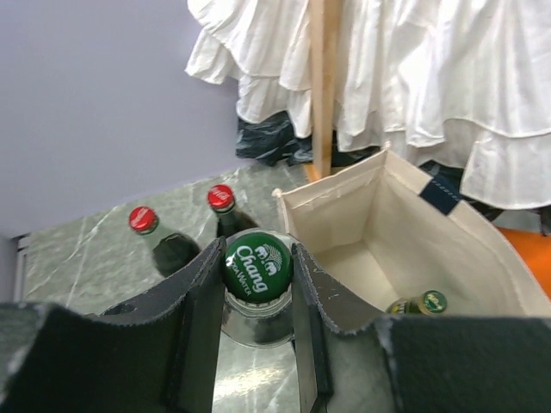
Jaw opening for the red Coca-Cola cap at [220, 197]?
[A] 2.7 cm [B] 4.3 cm [C] 1.6 cm [D] 1.0 cm
A
Which is at less depth: the red Coca-Cola cap at [220, 197] or the bag at [381, 225]?
[A] the red Coca-Cola cap [B] the bag
A
distance from camera to the Chang bottle at [173, 249]?
[A] 155.7 cm [B] 78.2 cm [C] 309.9 cm [D] 39.3 cm
D
